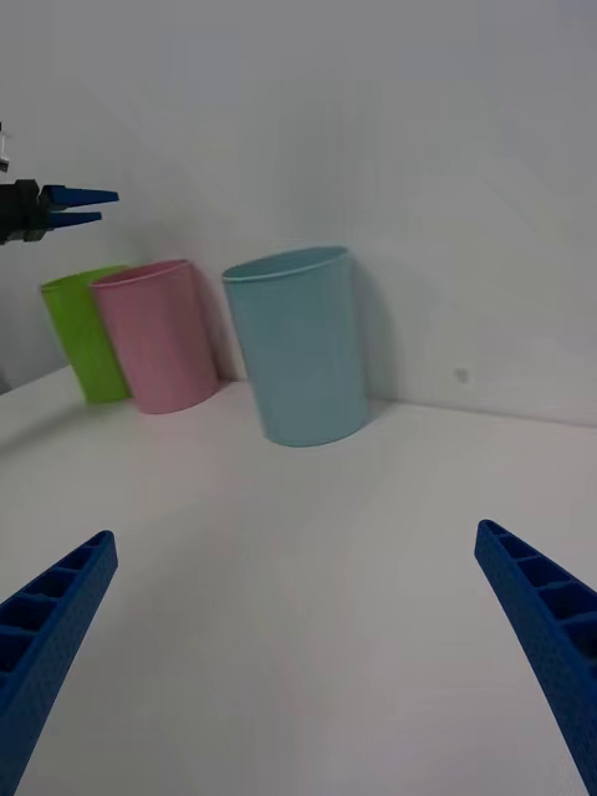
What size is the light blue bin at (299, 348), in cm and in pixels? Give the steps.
Real size ≈ 25.4 cm
Edge pixels: (285, 252), (333, 441)
Apparent size = √((333 - 285)² + (441 - 252)²) = 195 px
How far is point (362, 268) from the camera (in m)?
0.601
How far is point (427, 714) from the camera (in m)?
0.297
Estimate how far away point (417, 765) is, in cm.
27.5
